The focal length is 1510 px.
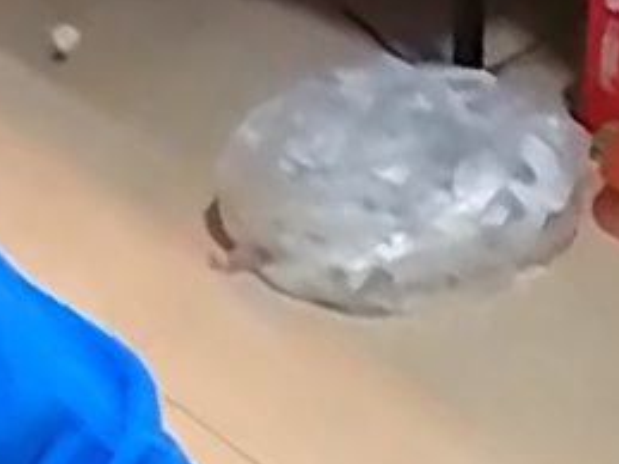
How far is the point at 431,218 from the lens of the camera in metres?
1.692

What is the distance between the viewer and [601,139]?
183.0cm

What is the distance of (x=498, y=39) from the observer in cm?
233.2

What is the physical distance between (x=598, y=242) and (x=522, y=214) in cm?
10.4

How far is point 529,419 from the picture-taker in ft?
5.241

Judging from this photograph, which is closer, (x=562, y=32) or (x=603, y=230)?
(x=603, y=230)

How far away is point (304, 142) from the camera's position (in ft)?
5.578

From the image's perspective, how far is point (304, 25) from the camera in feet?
7.053

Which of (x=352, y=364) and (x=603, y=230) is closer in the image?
(x=352, y=364)

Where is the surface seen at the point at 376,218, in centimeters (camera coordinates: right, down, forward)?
(7.4, -1.5, 166.9)

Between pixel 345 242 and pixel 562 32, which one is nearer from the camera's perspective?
pixel 345 242

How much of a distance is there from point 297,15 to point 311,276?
0.626 m

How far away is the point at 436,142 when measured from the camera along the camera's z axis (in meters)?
1.678

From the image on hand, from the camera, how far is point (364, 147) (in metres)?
1.691

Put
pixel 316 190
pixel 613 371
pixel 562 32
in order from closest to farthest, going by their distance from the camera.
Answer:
pixel 613 371 < pixel 316 190 < pixel 562 32

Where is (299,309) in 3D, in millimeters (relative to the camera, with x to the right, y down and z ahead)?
(-10, 85, 1667)

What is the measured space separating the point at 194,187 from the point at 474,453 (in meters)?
0.541

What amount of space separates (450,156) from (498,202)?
0.242 ft

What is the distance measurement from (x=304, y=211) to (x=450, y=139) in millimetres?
183

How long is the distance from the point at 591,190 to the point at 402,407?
379mm

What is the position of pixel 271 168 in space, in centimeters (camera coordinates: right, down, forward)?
(-4.4, -7.3, 174.3)

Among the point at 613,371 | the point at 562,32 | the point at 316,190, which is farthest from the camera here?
the point at 562,32

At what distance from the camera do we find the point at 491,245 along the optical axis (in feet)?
5.535
